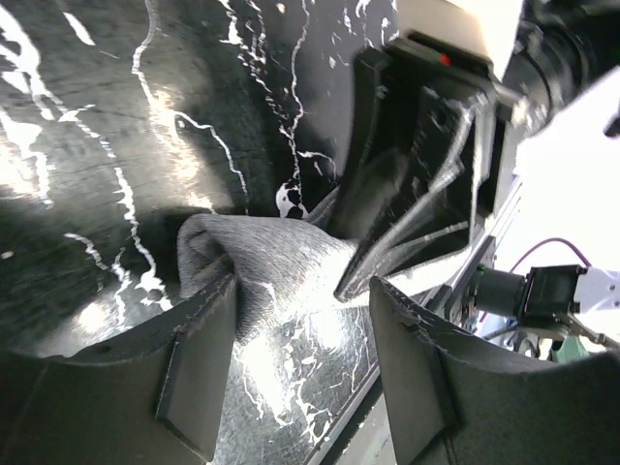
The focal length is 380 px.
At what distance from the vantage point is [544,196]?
0.721 metres

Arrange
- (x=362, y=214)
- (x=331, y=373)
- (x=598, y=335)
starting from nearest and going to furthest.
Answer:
1. (x=362, y=214)
2. (x=331, y=373)
3. (x=598, y=335)

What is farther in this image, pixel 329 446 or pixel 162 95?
pixel 329 446

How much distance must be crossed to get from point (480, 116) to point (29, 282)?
17.2 cm

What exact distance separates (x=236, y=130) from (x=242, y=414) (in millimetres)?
159

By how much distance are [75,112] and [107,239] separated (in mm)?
46

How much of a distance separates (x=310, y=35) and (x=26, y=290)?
18.3cm

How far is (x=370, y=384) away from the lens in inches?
13.67

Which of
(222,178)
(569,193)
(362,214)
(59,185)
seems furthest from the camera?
(569,193)

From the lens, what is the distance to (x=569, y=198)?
69.7cm

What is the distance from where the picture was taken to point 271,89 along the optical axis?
19.5 cm

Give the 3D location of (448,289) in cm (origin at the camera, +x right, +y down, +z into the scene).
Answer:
(17.6, 6.8, 48.5)

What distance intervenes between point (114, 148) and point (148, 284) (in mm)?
57

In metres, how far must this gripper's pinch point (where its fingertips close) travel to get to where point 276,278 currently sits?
0.014

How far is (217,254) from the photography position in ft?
0.545

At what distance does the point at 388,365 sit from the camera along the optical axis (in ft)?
0.392

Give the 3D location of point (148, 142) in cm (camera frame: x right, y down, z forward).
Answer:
(-6.5, -3.7, 14.9)

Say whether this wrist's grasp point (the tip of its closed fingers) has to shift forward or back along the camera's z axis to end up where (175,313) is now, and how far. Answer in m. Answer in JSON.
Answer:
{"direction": "back", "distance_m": 0.050}

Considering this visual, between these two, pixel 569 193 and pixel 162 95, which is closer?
pixel 162 95

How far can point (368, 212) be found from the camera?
217 millimetres

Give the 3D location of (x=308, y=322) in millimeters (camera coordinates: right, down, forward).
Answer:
(-2, 58, 254)

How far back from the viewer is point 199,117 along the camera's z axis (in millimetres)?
165

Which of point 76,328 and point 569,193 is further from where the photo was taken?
point 569,193

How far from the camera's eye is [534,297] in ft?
1.521

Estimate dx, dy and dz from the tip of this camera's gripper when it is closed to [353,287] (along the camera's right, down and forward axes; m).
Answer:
(0.024, 0.008, 0.052)

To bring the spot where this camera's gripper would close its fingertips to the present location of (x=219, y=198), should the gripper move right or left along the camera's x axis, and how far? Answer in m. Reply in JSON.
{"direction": "left", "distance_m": 0.042}

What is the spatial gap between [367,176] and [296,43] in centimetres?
8.2
